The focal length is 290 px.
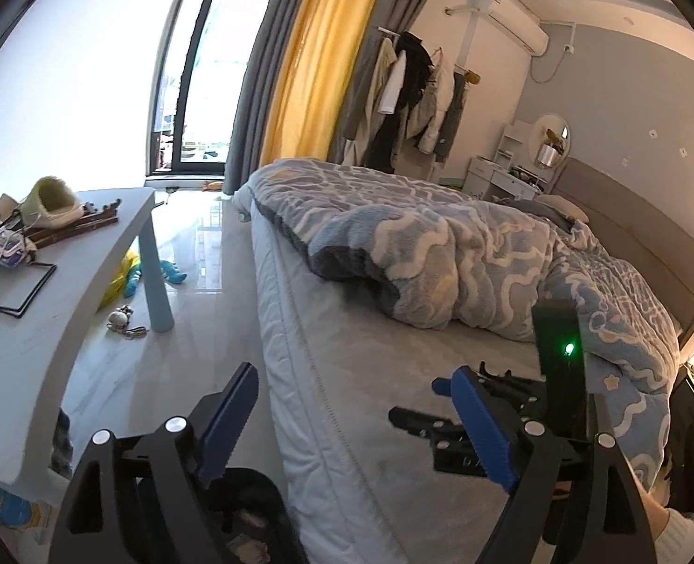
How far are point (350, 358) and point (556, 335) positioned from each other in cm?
25.0

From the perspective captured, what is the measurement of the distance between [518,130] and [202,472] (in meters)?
2.92

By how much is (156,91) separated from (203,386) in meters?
1.99

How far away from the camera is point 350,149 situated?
1679 millimetres

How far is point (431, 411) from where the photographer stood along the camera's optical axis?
287mm

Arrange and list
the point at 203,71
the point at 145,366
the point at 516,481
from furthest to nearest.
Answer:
the point at 203,71 > the point at 145,366 > the point at 516,481

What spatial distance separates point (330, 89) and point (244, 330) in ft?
5.18

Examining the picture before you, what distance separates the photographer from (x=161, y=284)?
2.401 feet

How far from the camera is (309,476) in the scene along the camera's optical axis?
0.28m

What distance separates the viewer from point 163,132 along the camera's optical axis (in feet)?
5.34

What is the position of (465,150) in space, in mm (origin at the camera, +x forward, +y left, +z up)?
(2213, -1050, 1183)

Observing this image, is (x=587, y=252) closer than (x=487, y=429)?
No

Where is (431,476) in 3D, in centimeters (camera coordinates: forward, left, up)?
(21.7, -7.9, -18.4)

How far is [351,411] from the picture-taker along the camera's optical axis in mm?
279

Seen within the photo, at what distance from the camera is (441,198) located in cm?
104.8

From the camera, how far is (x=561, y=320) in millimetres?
120

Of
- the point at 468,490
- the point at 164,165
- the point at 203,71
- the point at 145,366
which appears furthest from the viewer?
the point at 164,165

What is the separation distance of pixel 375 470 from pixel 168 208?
180.2cm

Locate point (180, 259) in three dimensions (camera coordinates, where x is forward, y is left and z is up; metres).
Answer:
(1.111, 0.735, 0.103)

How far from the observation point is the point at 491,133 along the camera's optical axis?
2137mm

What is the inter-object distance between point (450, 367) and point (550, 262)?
394 millimetres

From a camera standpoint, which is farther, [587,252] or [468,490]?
[587,252]

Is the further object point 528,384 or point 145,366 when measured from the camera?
point 145,366
